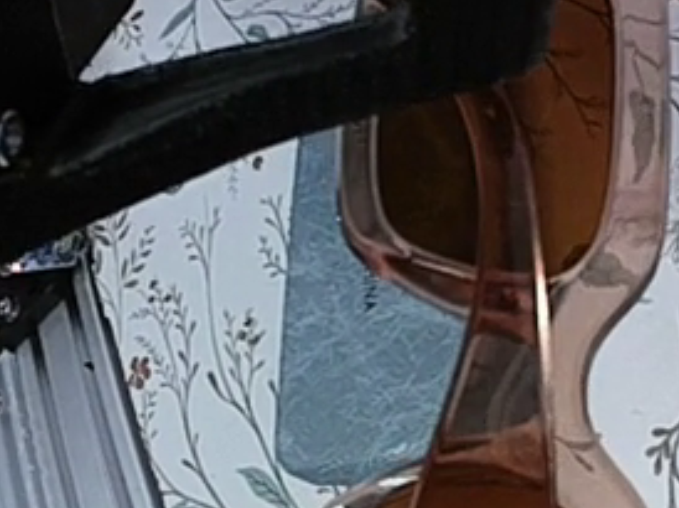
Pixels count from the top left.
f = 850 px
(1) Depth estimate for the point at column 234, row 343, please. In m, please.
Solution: Approx. 0.320 m
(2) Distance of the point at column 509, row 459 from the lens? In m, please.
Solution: Approx. 0.086 m
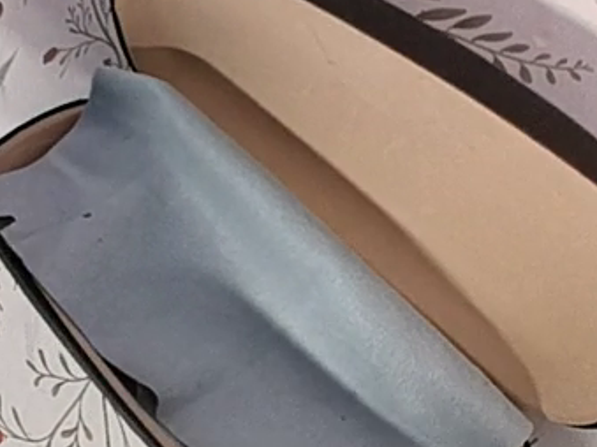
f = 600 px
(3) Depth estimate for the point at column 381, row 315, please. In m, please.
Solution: Approx. 0.123 m
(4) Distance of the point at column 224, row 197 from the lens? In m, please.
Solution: Approx. 0.140 m
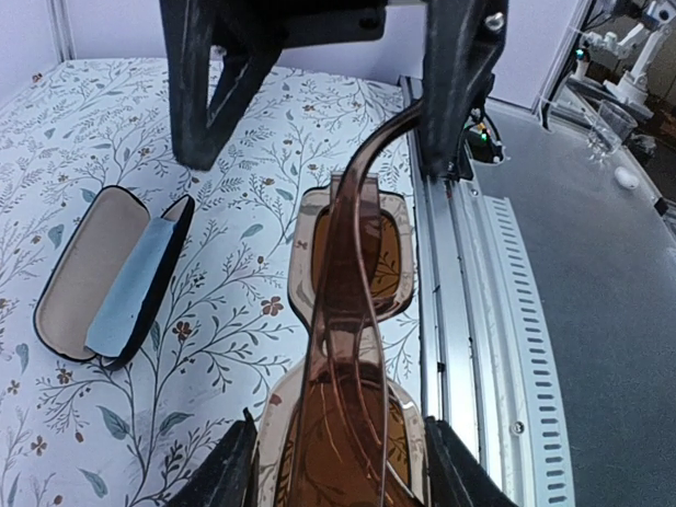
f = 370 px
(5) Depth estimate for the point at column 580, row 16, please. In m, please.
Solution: Approx. 0.478 m
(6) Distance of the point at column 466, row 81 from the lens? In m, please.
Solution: Approx. 0.080 m
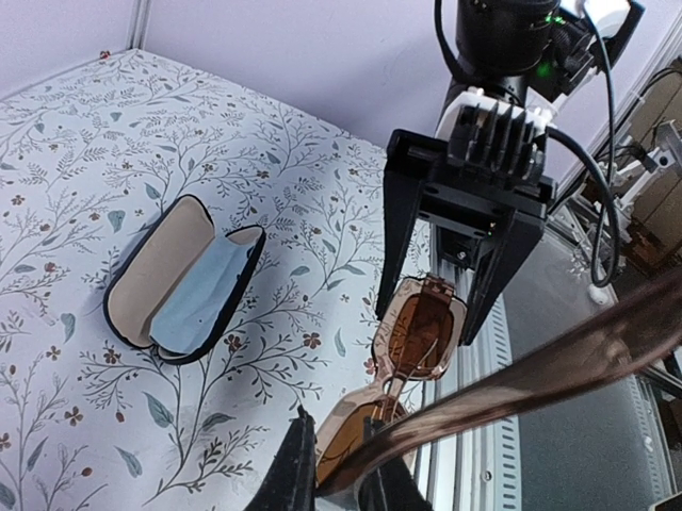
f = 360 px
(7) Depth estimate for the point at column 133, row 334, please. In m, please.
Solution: Approx. 0.238 m
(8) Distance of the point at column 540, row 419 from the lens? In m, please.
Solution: Approx. 0.357 m
